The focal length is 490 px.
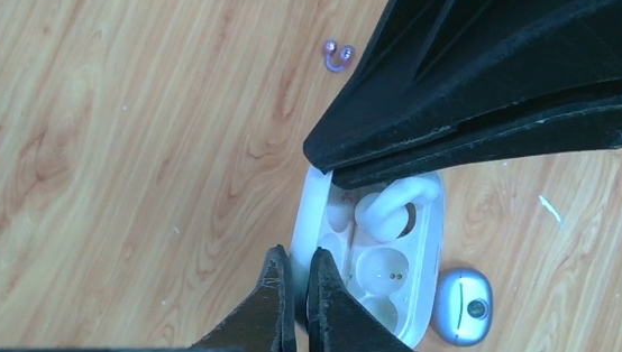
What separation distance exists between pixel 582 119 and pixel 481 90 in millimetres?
23

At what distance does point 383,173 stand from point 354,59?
12.88 inches

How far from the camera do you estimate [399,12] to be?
0.137 m

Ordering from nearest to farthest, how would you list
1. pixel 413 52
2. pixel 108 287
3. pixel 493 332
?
pixel 413 52 → pixel 493 332 → pixel 108 287

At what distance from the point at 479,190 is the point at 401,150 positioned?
31.5 centimetres

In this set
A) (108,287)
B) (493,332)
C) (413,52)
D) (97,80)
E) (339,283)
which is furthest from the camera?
(97,80)

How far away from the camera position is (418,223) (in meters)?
0.145

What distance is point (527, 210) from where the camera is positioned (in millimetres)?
415

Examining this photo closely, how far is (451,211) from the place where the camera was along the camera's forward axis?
418mm

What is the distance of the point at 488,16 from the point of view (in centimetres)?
11.8

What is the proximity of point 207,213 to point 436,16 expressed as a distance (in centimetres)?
33.3

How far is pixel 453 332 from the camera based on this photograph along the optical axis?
378 millimetres

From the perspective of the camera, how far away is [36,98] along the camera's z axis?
0.459 m

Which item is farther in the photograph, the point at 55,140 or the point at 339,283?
the point at 55,140

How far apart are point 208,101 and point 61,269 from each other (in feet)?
0.664

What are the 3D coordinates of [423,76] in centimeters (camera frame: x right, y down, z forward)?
(2.8, -2.5, 12.4)

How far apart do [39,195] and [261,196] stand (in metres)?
0.206

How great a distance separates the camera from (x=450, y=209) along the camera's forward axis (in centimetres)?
41.9

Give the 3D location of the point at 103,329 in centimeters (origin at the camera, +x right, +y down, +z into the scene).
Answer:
(-18.3, 13.6, 42.0)

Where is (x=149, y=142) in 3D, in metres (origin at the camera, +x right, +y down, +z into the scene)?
(-0.147, -0.030, 0.445)

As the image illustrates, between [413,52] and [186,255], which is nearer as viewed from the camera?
[413,52]

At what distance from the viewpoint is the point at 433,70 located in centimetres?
12.2

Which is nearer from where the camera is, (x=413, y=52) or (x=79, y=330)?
(x=413, y=52)
